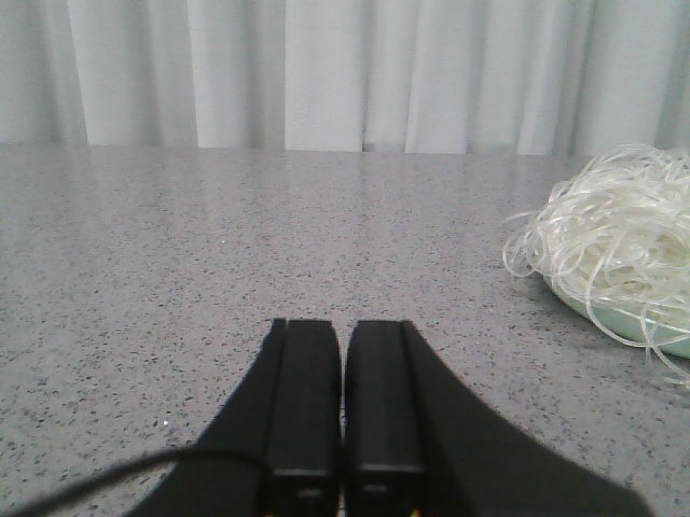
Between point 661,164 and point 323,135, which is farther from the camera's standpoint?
point 323,135

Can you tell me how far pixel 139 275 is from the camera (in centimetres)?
36.2

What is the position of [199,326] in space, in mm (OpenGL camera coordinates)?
(-82, -52, -299)

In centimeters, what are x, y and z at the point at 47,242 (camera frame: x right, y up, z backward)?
(-23.2, -0.6, -41.5)

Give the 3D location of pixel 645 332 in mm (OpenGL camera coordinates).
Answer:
(151, -49, -269)

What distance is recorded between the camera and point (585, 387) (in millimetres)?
250

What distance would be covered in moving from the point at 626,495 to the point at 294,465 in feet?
0.134

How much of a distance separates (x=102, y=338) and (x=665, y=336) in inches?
11.52

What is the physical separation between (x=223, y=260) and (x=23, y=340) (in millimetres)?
136

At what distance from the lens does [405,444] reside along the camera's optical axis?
80mm

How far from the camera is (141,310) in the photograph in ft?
1.040

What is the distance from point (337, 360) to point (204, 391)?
16.6 centimetres

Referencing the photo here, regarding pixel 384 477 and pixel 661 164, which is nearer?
pixel 384 477

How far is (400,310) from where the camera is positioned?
0.316 meters

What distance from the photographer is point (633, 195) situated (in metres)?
0.313

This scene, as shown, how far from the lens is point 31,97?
2.305 feet

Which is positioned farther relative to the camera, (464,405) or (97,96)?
(97,96)

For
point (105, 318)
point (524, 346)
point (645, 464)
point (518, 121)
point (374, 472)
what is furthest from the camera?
point (518, 121)

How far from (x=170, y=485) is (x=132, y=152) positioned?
2.284 ft

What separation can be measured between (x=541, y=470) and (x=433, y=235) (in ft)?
1.209

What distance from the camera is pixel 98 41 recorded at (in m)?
0.679

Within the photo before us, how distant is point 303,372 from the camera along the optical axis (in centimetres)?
9.4

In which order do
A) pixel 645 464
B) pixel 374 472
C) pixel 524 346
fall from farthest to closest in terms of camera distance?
pixel 524 346
pixel 645 464
pixel 374 472
